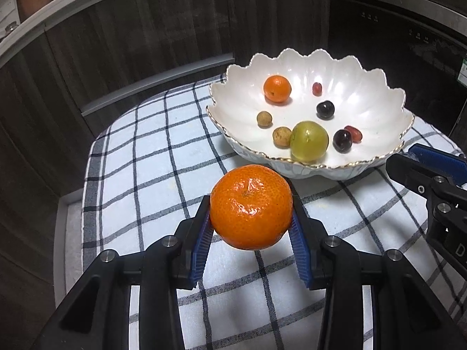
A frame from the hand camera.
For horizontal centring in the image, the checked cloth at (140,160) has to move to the right.
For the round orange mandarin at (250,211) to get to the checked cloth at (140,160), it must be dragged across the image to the left.
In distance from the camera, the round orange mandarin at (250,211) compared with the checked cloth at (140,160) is closer.
